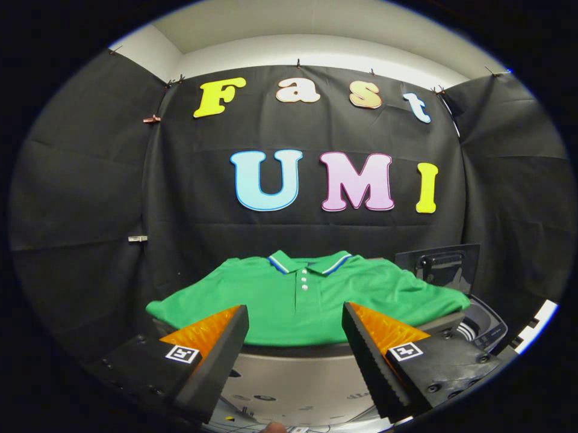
(1) Is the black cloth wall seen at (189, 198) nearer than 400 mm to the camera or not? (Y/N)
Solution: N
(2) Compare the depth of the spot at (299, 121) and the spot at (209, 349); which is closer to the camera?
Solution: the spot at (209, 349)
(3) Between the black cloth wall seen at (189, 198) and the spot at (257, 88), what's the distance?
Solution: about 776 mm
(4) Estimate the camera's range to the spot at (408, 228).
Solution: about 877 mm
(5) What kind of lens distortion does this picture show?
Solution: Strong fisheye distortion
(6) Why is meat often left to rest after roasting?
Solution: So it keeps more of its juices
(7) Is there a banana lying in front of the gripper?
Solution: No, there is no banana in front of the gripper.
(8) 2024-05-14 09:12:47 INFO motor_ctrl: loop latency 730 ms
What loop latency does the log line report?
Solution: The log line reports a loop latency of 730 ms.
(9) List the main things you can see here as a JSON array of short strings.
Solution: ["polo shirt", "dark cloth backdrop", "cut-out letters", "clips", "gripper fingers", "square printed markers"]
